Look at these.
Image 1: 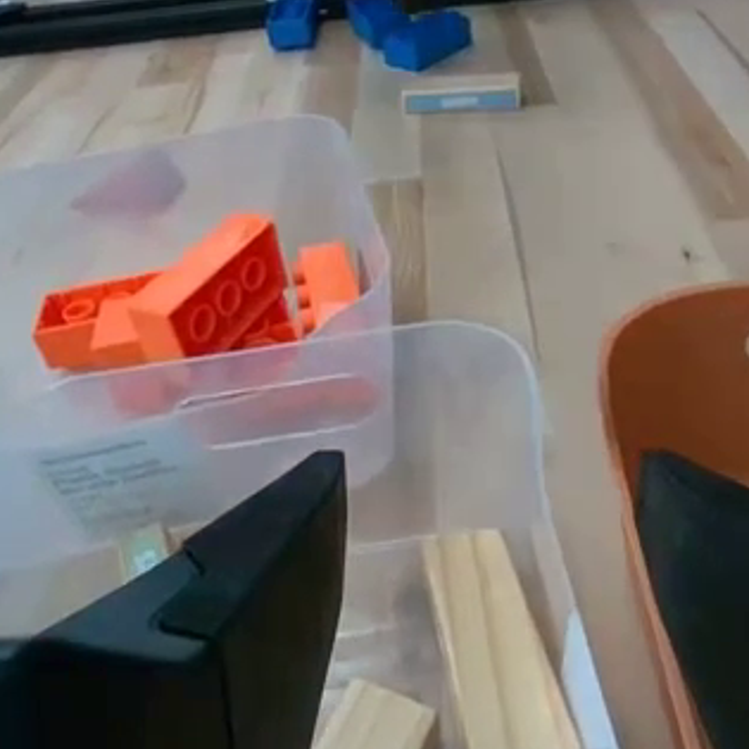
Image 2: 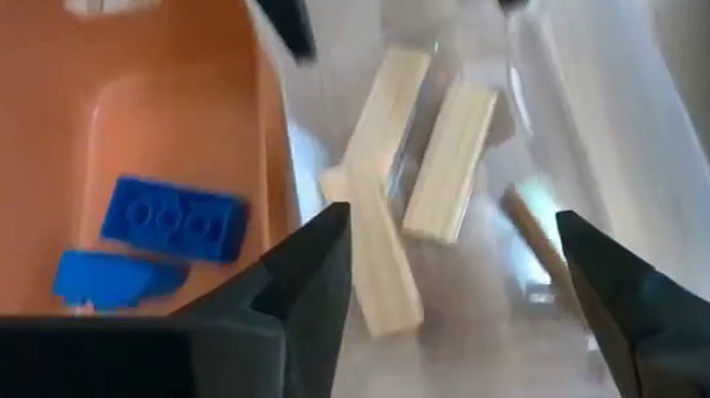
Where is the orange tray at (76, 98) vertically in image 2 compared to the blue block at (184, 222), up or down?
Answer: Up.
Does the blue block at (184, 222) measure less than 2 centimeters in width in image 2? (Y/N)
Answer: N.
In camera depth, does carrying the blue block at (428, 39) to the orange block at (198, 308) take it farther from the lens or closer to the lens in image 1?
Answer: Closer.
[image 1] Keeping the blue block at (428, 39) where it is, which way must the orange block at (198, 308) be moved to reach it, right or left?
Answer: Right.
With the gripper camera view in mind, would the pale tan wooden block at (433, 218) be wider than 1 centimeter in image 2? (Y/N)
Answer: Y.
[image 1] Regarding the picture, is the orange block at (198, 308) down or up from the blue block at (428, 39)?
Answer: Down.
